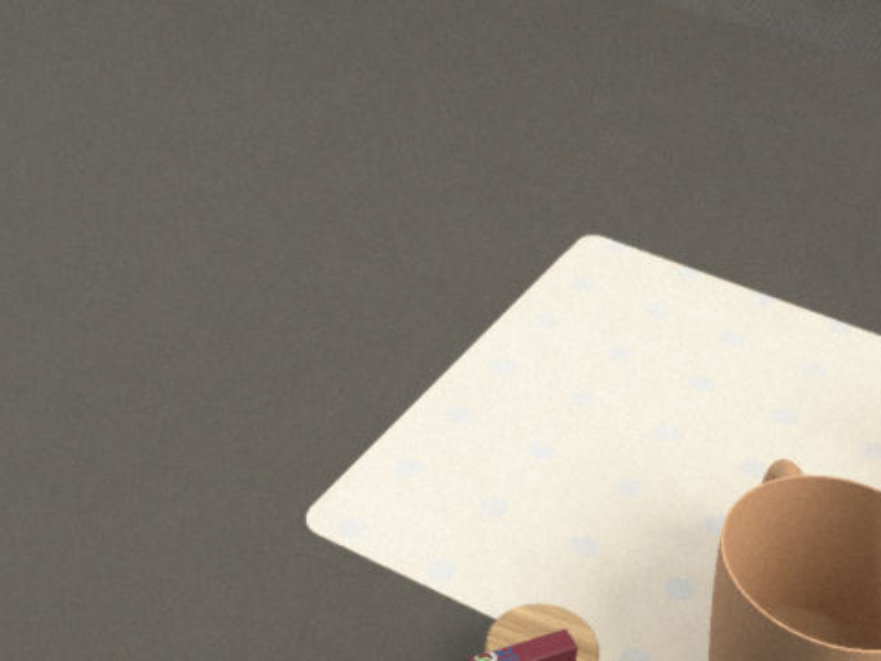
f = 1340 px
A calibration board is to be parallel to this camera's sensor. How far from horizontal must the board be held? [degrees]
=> Roughly 53°
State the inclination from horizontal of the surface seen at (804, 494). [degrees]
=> Roughly 87°
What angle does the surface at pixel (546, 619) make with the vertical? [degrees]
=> Roughly 90°
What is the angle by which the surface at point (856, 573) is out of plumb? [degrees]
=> Roughly 7°
